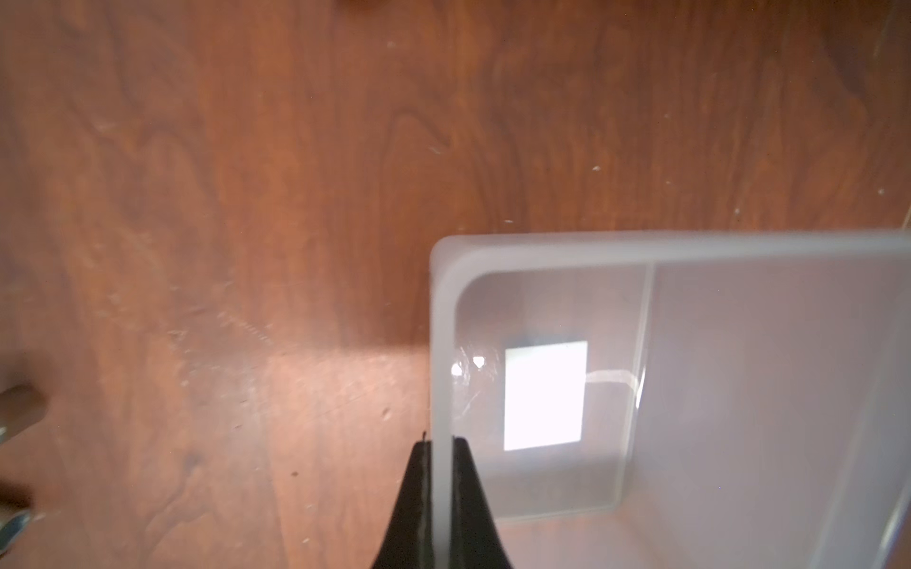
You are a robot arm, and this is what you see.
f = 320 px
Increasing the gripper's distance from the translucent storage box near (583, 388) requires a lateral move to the left.
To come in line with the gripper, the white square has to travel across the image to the left.
